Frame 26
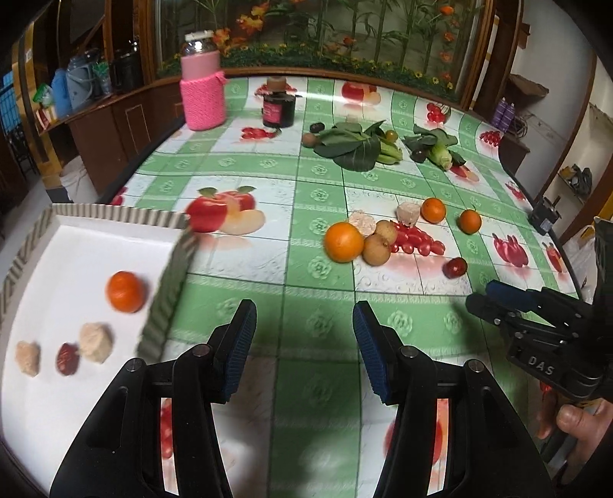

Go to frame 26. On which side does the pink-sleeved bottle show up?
left
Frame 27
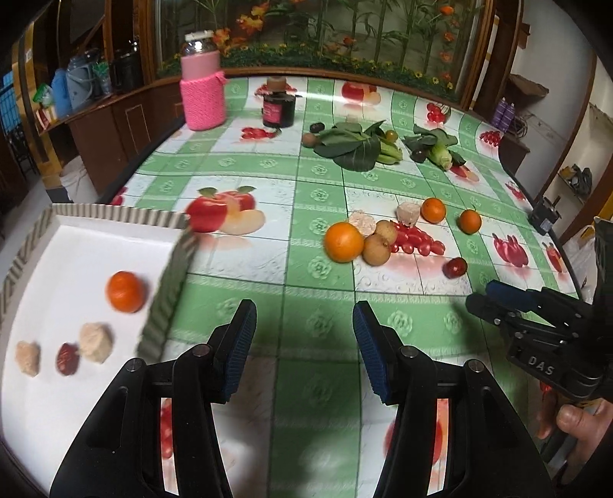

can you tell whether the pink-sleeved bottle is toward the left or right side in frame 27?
left
